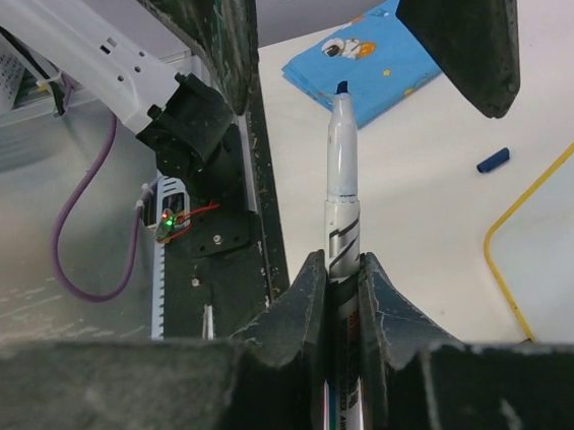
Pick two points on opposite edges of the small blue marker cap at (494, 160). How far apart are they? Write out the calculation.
True size ≈ 4.3 cm
Endpoints: (478, 171), (509, 152)
Apparent size = √((509 − 478)² + (171 − 152)²) = 36 px
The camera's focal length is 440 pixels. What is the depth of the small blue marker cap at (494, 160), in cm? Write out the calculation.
Depth = focal length × true size ÷ apparent size = 440 × 4.3 ÷ 36 = 52.6 cm
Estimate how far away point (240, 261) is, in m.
0.484
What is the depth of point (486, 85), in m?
0.139
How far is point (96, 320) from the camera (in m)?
0.476
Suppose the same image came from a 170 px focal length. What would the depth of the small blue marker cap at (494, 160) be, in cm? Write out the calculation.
Depth = focal length × true size ÷ apparent size = 170 × 4.3 ÷ 36 = 20.3 cm
